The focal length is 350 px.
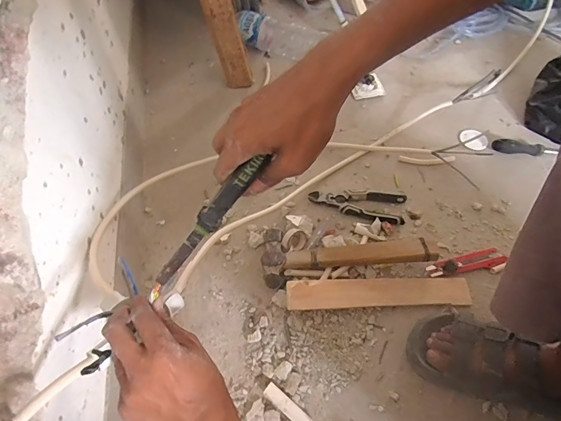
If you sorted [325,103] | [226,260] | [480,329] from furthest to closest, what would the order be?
[226,260] > [480,329] > [325,103]

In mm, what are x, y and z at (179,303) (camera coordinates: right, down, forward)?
(-110, 102, 389)

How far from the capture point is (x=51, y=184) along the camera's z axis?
0.401 m

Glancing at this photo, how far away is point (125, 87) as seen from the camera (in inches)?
29.13

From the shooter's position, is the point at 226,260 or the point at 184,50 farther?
the point at 184,50

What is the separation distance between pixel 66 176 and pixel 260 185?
0.266 metres

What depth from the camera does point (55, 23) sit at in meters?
0.478

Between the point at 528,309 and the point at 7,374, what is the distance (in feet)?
1.700

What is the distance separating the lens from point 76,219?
448mm

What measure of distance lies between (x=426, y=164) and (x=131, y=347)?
650 millimetres

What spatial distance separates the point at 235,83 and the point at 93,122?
0.413 m

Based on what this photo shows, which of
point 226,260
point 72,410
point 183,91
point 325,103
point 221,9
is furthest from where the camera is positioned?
point 183,91

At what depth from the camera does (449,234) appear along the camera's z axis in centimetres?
66.3

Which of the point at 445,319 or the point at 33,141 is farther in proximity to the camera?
the point at 445,319

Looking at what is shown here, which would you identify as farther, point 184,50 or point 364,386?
point 184,50

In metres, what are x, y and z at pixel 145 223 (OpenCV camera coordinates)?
(-0.261, 0.026, 0.690)

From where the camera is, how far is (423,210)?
69.3cm

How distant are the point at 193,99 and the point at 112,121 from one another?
289 mm

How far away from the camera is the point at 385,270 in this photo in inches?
24.78

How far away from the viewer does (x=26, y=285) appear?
13.52 inches

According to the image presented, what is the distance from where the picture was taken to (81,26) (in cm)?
56.6

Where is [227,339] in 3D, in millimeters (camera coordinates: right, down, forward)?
(-85, 207, 570)

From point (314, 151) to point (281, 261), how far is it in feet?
1.128
